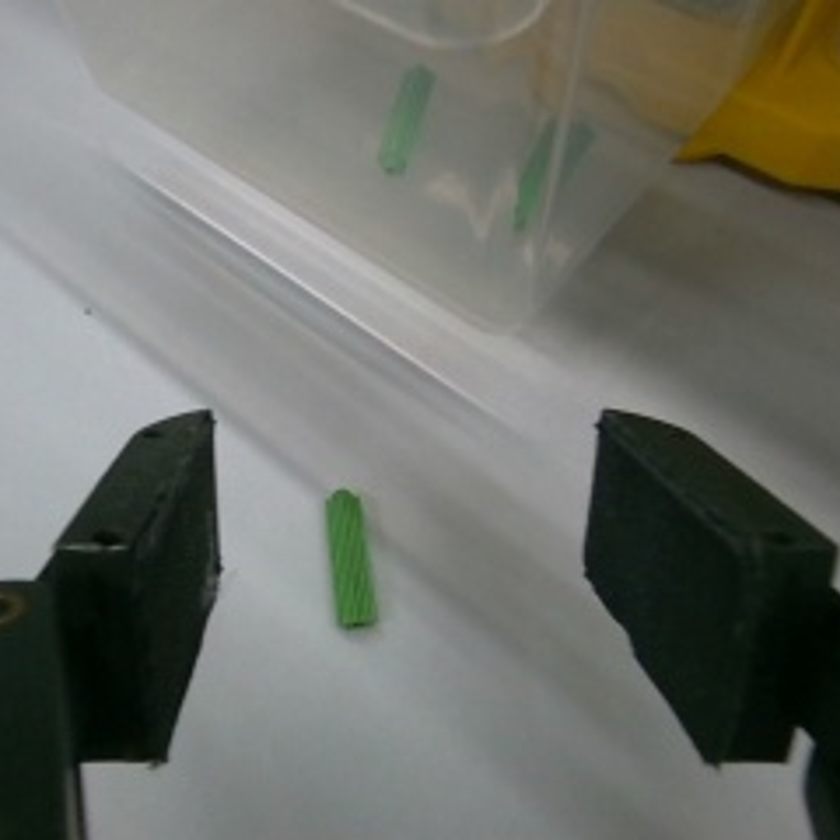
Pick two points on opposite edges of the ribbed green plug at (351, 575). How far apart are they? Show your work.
Physical size ≈ 2.6 cm
Endpoints: (342, 490), (358, 629)
Size in the image = √((358 - 342)² + (629 - 490)²) = 140 px
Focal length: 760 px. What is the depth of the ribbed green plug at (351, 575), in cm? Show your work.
Distance = focal length × physical size / size in the image = 760 × 2.6 / 140 = 14.1 cm
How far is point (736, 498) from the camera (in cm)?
7.7
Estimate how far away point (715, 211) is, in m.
0.17
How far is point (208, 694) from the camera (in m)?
0.13
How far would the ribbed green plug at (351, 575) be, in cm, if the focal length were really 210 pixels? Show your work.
Distance = focal length × physical size / size in the image = 210 × 2.6 / 140 = 3.9 cm
